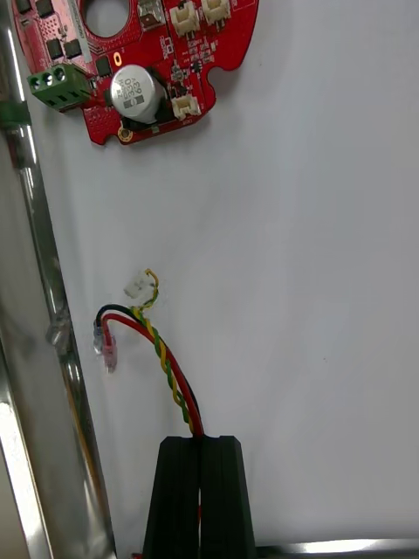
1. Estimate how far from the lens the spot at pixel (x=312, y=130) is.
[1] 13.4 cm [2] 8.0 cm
[1]
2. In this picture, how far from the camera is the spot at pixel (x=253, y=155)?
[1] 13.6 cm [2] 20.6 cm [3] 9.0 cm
[1]
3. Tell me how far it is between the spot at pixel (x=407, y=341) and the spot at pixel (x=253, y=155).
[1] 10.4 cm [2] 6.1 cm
[1]
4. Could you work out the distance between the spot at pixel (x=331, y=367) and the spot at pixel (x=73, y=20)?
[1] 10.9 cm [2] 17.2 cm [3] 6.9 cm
[2]
